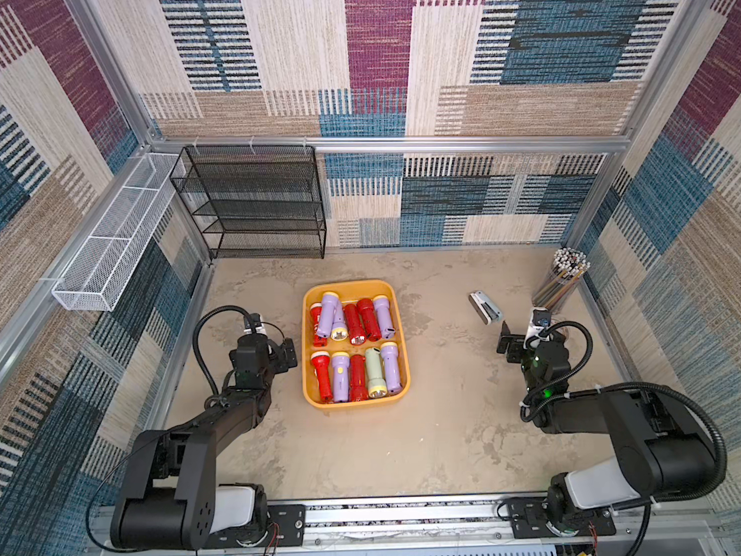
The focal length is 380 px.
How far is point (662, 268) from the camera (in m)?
0.869
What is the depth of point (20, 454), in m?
0.608
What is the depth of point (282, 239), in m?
1.217
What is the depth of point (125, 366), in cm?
86.0
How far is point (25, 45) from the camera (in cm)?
62.3
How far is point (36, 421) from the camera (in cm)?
63.9
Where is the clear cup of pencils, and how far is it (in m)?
(569, 265), 0.928 m
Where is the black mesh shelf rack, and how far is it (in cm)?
(250, 202), 111.3 cm
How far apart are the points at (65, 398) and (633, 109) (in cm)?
136.3
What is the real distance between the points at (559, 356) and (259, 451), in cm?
65.9
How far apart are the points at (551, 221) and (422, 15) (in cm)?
72.4
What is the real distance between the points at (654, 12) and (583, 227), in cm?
56.5
